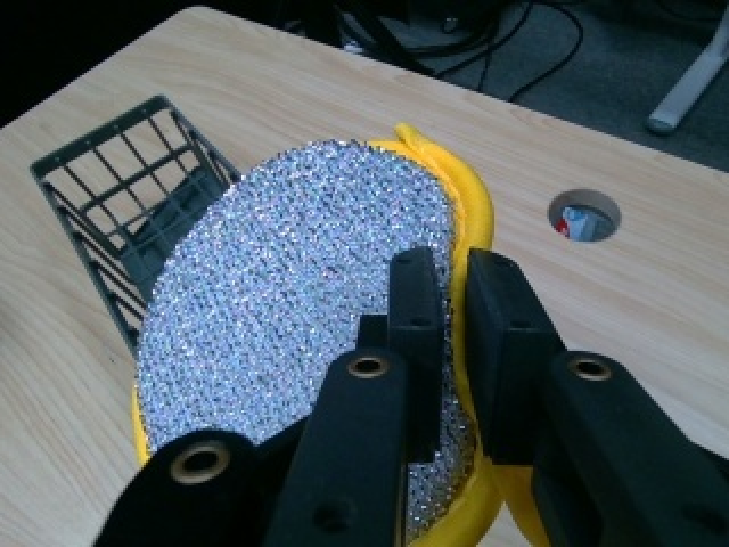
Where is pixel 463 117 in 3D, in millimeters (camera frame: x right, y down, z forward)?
(85, -134, 418)

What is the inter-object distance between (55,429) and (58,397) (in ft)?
0.07

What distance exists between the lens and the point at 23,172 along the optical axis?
0.49 m

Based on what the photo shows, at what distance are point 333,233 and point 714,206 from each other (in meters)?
0.33

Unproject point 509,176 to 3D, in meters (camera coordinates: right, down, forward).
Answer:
(0.111, -0.074, 0.371)

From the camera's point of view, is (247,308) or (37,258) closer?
(247,308)

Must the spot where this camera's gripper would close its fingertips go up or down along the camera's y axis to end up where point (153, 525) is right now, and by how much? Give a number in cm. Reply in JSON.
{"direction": "down", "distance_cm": 1.9}

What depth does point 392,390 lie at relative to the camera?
0.215 ft

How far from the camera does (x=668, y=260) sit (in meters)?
0.30

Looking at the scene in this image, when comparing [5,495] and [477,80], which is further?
[477,80]

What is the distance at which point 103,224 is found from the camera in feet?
1.40

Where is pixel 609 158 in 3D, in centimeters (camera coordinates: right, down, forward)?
(18.8, -8.8, 36.3)

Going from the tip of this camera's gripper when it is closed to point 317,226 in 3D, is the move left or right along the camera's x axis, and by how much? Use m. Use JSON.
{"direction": "left", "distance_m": 0.029}

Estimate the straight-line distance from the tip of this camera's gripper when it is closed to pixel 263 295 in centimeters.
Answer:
4.3

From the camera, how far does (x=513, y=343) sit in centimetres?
7.2

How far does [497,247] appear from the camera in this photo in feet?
1.10

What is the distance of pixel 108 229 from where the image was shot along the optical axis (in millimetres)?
421

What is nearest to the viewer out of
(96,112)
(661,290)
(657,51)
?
(661,290)

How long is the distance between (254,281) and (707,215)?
1.083 feet

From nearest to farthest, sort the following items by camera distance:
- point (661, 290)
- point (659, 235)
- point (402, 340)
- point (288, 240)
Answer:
point (402, 340) → point (288, 240) → point (661, 290) → point (659, 235)

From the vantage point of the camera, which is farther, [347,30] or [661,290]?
[347,30]

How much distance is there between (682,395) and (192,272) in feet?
0.86

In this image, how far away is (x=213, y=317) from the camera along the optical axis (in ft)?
0.41

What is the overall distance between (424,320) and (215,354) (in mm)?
63

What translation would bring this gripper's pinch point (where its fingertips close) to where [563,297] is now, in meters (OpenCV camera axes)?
(0.108, 0.009, 0.194)

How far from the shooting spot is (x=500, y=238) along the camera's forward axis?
341mm

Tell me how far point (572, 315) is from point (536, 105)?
1.25m
